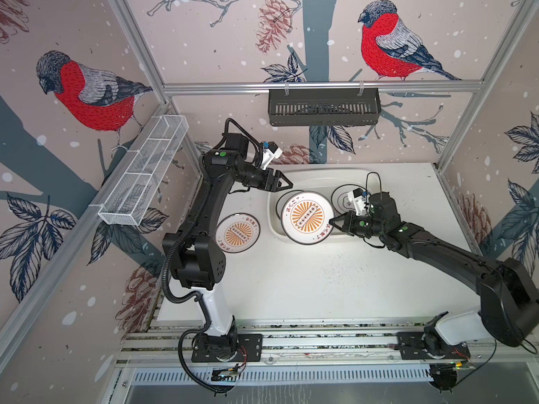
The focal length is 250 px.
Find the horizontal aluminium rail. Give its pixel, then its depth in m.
(119, 85), 0.771 m
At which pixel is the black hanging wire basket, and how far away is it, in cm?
(300, 107), 108.0 cm
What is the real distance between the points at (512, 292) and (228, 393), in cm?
73.0
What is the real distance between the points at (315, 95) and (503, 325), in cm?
84.1
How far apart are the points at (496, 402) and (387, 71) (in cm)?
105.9
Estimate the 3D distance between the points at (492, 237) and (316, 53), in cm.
92.5
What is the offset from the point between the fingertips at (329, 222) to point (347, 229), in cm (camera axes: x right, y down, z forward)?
4.2, 0.7, -10.4
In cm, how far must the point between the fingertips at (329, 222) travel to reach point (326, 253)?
18.3
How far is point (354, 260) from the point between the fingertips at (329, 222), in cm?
21.2
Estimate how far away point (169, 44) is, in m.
0.84
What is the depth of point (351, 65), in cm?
91.5
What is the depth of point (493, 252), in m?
0.92
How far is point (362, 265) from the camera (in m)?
0.92
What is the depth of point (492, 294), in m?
0.42
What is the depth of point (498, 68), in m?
0.87
